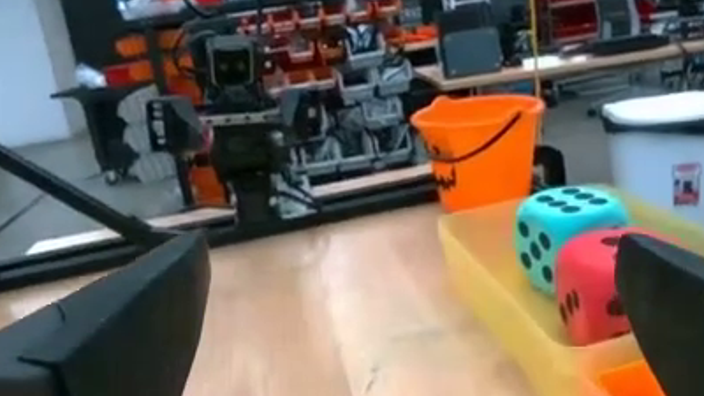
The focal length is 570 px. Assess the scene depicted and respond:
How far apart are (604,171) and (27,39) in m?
4.752

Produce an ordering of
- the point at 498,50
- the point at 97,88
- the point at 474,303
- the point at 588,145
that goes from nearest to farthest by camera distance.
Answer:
1. the point at 474,303
2. the point at 498,50
3. the point at 97,88
4. the point at 588,145

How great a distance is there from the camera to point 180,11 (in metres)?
2.378

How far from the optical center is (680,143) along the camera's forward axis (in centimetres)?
199.6

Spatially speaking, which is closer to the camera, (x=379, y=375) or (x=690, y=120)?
(x=379, y=375)

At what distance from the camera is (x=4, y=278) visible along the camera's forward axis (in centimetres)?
74.6

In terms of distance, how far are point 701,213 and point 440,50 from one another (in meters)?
1.201

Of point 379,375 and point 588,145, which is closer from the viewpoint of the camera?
point 379,375

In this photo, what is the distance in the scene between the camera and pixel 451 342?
48.9 centimetres

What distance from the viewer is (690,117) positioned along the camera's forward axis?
1953 mm

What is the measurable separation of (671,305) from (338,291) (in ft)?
1.728

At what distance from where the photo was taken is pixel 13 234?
3351mm

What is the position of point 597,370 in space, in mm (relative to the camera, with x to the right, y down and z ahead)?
(147, 103, 342)

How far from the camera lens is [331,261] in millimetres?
679

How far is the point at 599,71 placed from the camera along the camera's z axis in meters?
2.361

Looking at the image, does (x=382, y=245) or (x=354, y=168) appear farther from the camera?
(x=354, y=168)

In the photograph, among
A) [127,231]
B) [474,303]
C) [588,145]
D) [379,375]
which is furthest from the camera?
[588,145]

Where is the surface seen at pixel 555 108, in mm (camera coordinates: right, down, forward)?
(1718, -760, 4718)

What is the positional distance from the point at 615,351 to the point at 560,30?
4330 millimetres

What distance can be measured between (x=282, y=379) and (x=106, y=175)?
130.74 inches

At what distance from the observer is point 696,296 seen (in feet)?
0.275

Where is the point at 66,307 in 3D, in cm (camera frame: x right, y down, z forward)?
(-3.7, 1.4, 7.6)

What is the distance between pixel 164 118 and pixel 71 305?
0.527m
